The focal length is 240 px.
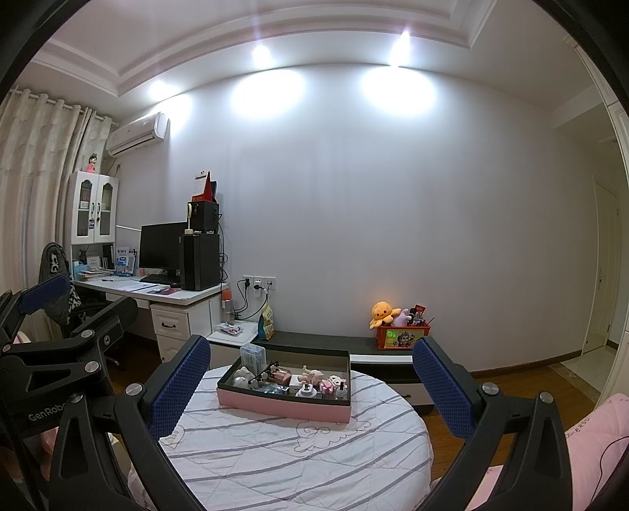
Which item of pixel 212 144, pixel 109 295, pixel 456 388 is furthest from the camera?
pixel 212 144

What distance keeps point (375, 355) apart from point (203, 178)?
5.085 feet

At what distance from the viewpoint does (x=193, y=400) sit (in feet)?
1.387

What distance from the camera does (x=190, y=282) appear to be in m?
1.389

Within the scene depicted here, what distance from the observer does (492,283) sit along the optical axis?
1.427m

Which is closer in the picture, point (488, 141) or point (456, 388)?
point (456, 388)

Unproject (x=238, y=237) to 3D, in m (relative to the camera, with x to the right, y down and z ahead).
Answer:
(-0.501, -0.227, 1.659)

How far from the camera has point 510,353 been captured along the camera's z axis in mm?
1438

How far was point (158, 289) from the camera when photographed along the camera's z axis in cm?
135.3

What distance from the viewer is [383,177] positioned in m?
1.486

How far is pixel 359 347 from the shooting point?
1.430 metres

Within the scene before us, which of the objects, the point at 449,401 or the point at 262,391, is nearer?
the point at 449,401

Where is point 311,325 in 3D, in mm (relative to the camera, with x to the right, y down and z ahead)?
(16, 386, 1644)

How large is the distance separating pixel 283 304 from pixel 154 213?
1.389 m

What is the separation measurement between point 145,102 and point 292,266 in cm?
234.7

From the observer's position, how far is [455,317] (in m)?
1.494

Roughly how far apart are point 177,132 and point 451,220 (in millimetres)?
2347
